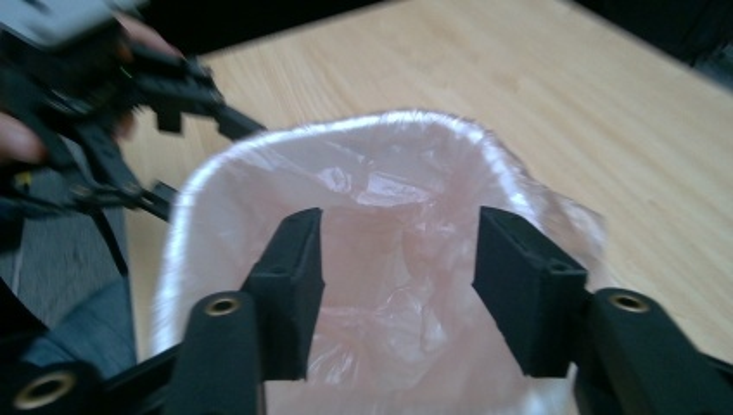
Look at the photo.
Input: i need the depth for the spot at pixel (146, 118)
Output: 16.4 inches, roughly.
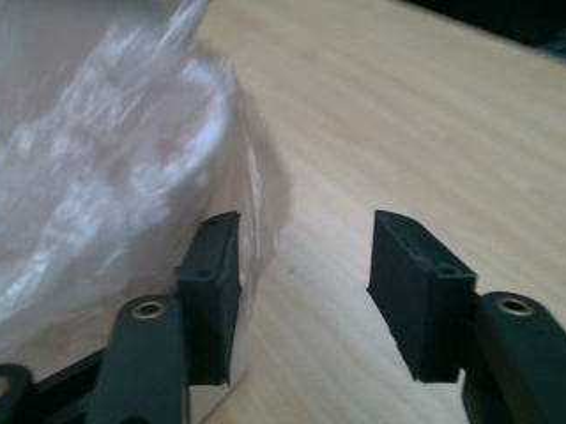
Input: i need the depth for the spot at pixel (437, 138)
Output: 12.7 inches, roughly.
